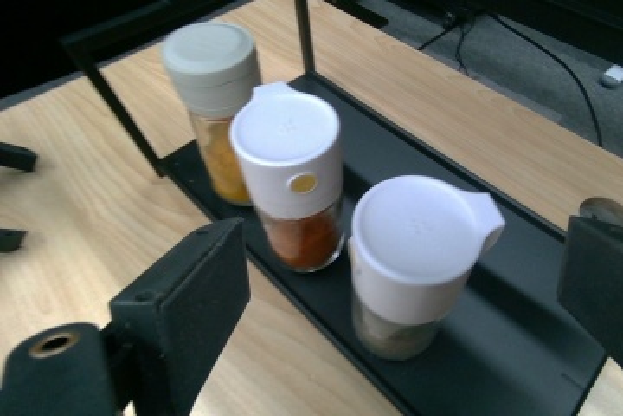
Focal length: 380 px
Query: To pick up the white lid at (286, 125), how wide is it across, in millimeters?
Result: 54 millimeters
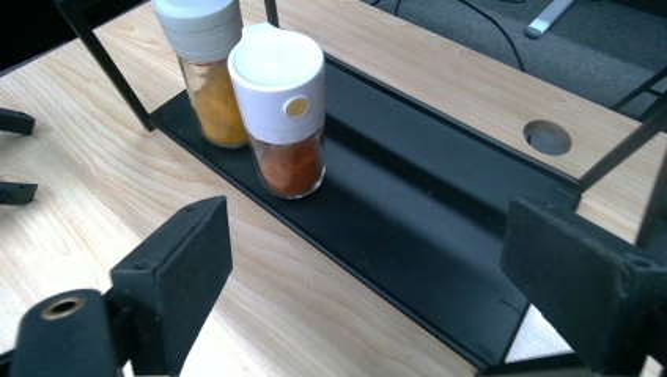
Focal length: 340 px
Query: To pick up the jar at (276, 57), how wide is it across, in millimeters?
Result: 54 millimeters
